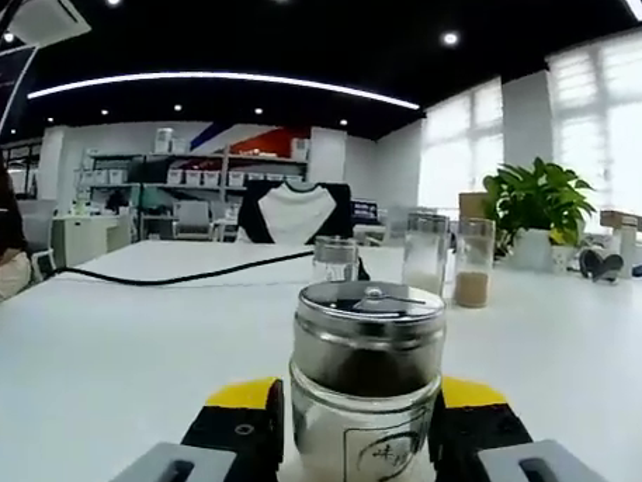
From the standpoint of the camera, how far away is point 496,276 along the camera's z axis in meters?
0.638

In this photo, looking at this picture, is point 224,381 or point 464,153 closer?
point 224,381

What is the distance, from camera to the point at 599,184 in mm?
1562

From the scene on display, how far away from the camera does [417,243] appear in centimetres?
34.4

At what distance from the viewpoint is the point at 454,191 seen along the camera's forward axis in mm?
3550

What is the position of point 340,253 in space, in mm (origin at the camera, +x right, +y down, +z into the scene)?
(19, 12, 285)

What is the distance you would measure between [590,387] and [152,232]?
17.793ft

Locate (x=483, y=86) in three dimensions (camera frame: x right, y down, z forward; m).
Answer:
(1.953, -1.962, 2.889)

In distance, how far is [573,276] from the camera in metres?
0.667

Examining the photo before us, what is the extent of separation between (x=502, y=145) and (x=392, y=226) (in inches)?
64.85

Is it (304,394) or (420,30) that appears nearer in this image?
(304,394)

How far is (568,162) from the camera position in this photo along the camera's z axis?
186.4 cm

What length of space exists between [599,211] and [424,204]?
8.970ft

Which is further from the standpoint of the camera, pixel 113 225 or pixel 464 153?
pixel 464 153

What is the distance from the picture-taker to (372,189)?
5.674 m

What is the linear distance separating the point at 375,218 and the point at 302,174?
7.376 ft

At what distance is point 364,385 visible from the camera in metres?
0.067
